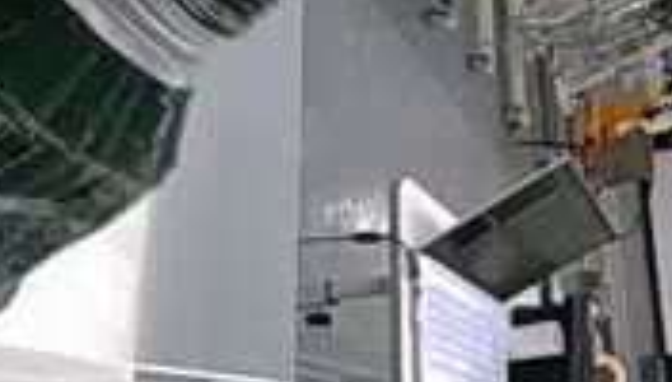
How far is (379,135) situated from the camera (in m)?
2.819

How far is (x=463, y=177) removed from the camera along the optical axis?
11.633 ft

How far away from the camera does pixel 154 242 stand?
436 mm

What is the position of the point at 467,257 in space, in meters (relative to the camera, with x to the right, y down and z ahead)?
(0.185, 0.093, 1.138)

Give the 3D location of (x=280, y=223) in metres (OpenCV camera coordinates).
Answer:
(-0.024, 0.015, 0.403)

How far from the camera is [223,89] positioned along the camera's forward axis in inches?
17.55

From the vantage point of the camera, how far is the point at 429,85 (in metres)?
3.315

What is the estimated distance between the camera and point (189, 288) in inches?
16.38

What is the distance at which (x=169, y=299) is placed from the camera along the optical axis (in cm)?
42.0

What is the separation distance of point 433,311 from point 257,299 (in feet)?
2.311

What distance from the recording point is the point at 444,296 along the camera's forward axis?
1120 mm

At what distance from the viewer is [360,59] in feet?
9.059

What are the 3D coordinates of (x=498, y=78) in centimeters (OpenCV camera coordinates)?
(86.9, -60.0, 434.4)
